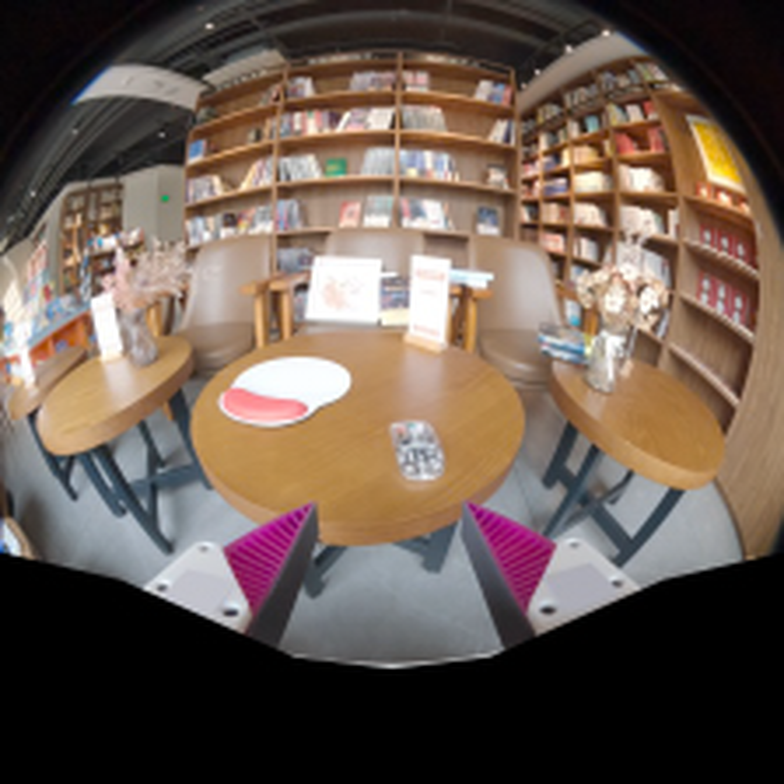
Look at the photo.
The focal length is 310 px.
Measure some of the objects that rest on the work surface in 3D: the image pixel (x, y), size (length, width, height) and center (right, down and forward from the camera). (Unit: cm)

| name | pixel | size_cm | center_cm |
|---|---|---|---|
| clear glass ashtray | [418, 449] | [10.5, 6.0, 2.1] | [3.2, 7.7, 40.1] |

